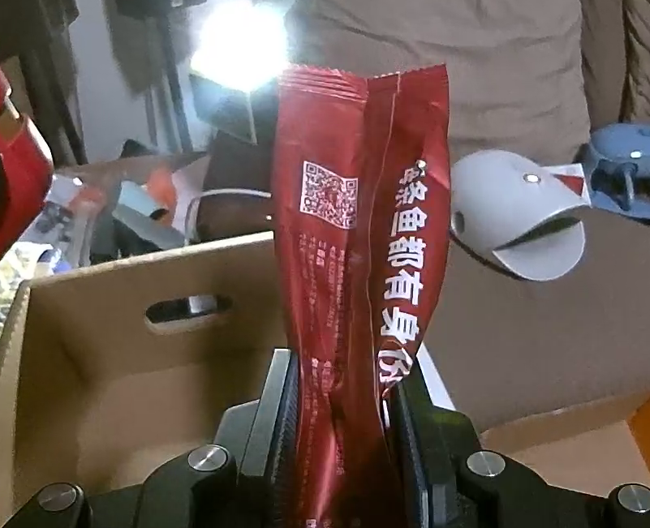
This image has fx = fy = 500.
Which sits further from the lens, the point at (635, 51) or the point at (604, 268)? Answer: The point at (635, 51) is the more distant one.
Tell me the distance between the camera and the point at (316, 216). Answer: Around 14 cm.
Relative to the camera, is the point at (23, 387) nearer than the point at (355, 86)? Answer: no
what depth is the point at (243, 153) at Answer: That's 55 cm.
